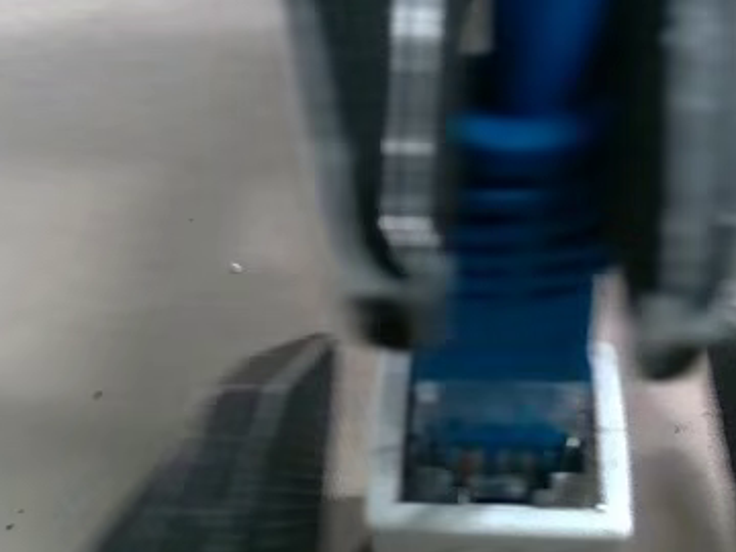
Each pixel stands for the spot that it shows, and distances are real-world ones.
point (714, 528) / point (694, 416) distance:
1.5 centimetres
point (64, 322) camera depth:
11.9 centimetres
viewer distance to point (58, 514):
9.5 centimetres
